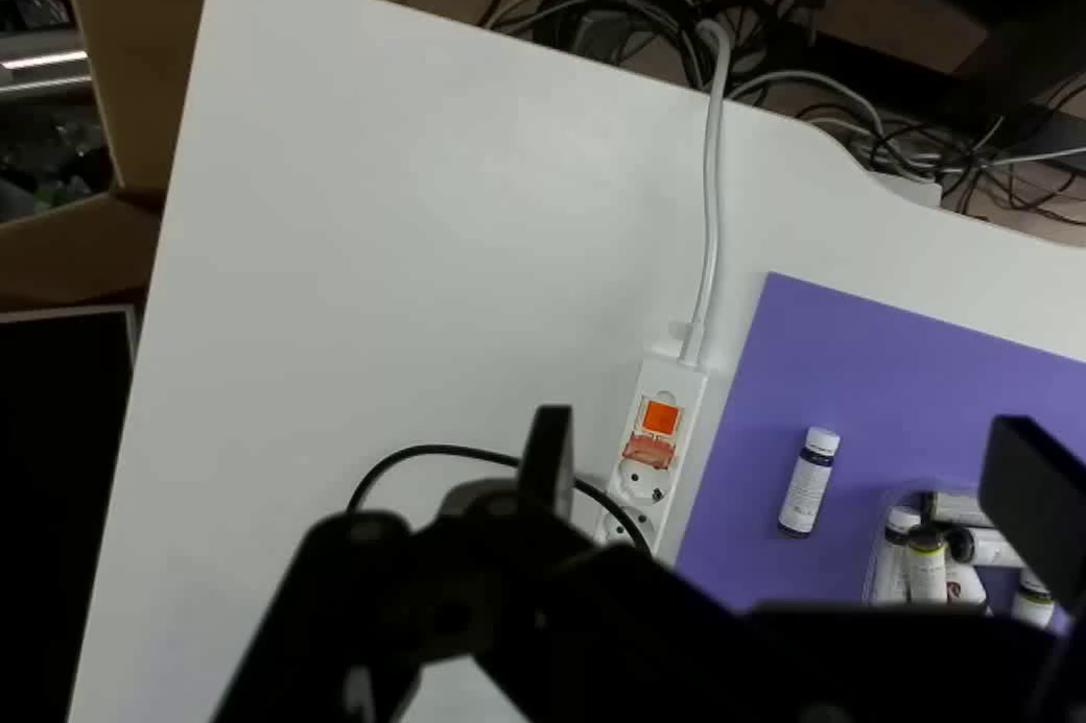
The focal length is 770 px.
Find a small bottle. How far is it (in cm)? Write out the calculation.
Location: (808, 484)
Endpoints: (791, 536), (825, 430)
Span in the image = √((825 - 791)² + (536 - 430)²) = 111 px
Actual span ≈ 8.0 cm
Distance from the camera = focal length · actual span / span in the image = 770 · 8.0 / 111 = 55.5 cm
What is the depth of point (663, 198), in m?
0.548
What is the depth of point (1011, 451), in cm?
14.9
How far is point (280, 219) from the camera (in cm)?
59.7
